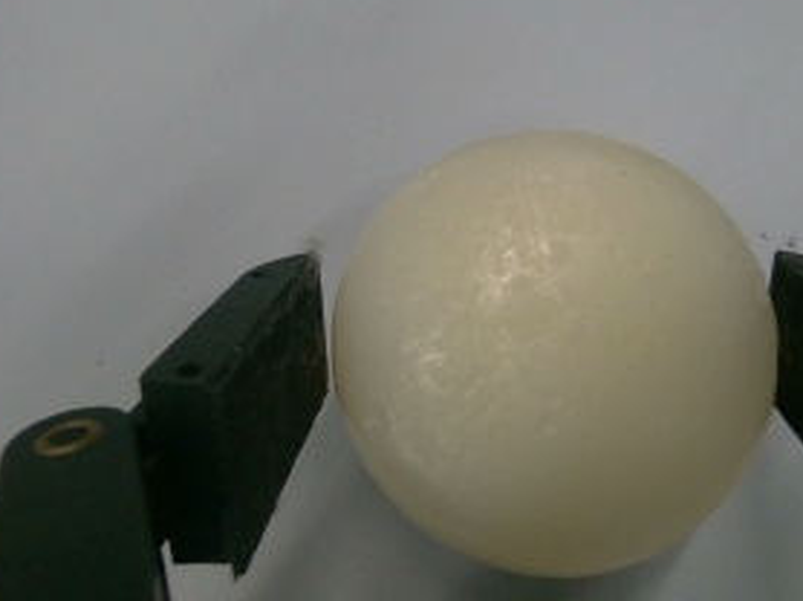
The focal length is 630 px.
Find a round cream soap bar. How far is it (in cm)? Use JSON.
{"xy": [556, 319], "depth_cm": 7.3}
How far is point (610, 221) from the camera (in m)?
0.078
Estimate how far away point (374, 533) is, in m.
0.110
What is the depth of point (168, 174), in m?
0.135
